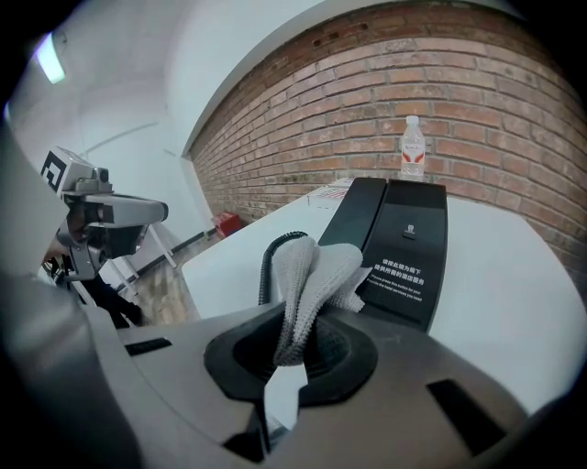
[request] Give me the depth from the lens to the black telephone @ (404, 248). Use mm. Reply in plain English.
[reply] 102 millimeters.
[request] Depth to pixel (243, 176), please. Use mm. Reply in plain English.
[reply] Its depth is about 1018 millimeters.
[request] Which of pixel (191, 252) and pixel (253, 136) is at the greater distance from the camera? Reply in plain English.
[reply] Pixel (191, 252) is the farther one.
